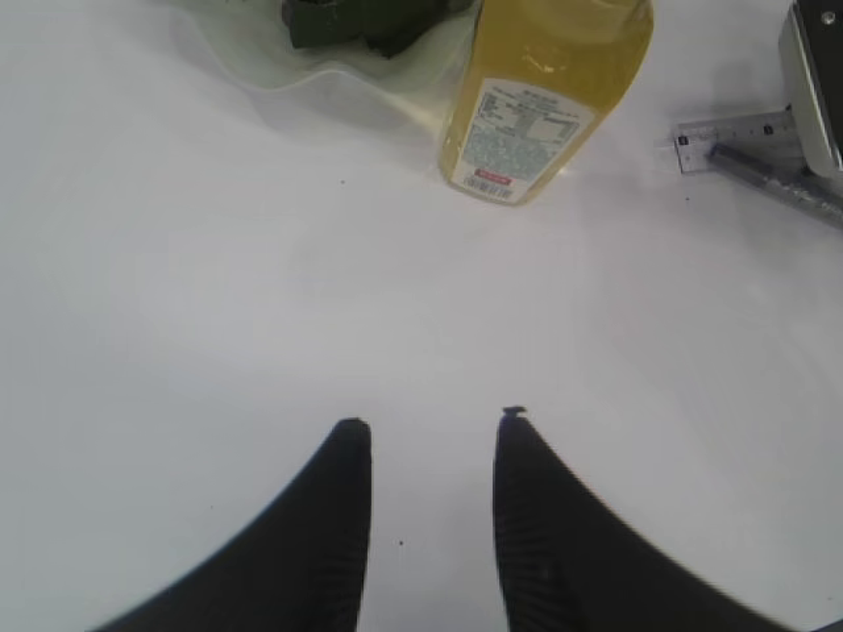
| hand lateral shift for the bottle seen at (547, 79) | Right by 1.6 inches. |
| EE vertical move in image to aim at the bottle seen at (547, 79) | Up. |
| the bottle seen at (547, 79) along-axis offset from the fingertips | 5.3 inches. |
